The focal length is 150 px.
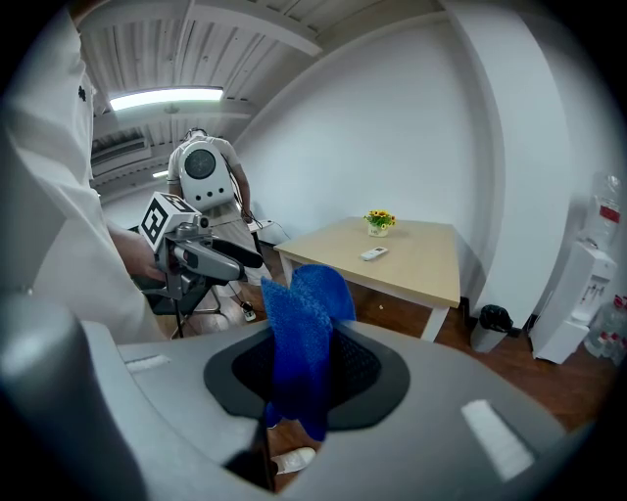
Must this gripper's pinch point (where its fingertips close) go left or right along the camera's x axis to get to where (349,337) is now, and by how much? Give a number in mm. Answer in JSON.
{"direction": "right", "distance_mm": 28}

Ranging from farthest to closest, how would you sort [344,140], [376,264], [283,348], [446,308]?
[344,140]
[376,264]
[446,308]
[283,348]

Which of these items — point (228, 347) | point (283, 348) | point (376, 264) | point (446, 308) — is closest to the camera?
point (228, 347)

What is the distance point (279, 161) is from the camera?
2038 mm

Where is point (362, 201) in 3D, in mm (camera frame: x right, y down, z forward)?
(475, -433, 1355)

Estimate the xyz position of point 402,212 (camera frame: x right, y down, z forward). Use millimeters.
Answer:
(732, -274, 1103)

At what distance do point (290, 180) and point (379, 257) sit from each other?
184.1 cm

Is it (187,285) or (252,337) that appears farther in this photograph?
(187,285)

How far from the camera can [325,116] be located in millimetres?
1287

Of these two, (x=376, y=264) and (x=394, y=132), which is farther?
(x=394, y=132)

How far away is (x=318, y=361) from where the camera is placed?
0.081 metres

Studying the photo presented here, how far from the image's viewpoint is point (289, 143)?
1.785 metres

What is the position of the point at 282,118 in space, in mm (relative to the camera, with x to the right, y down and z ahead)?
(-441, -1813, 1703)

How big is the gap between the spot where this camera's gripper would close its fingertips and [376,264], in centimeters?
50.2

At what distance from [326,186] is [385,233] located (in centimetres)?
105.9

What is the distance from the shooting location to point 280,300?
0.085 metres

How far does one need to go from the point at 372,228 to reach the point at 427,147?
0.749 meters

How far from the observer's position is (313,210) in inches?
74.82

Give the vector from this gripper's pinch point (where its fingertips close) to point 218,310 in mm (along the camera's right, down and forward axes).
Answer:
(-1189, 767, 1492)

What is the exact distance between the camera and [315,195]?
1783mm

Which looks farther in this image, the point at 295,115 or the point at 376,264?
the point at 295,115

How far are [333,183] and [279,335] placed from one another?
1649mm

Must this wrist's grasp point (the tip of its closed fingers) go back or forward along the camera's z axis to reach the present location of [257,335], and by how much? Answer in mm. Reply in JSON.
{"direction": "back", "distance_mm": 33}

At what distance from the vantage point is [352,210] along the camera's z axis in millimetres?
1485

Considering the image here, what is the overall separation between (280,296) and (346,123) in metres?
1.652

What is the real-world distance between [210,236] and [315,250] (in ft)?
1.852

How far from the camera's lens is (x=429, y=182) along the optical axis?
858 mm
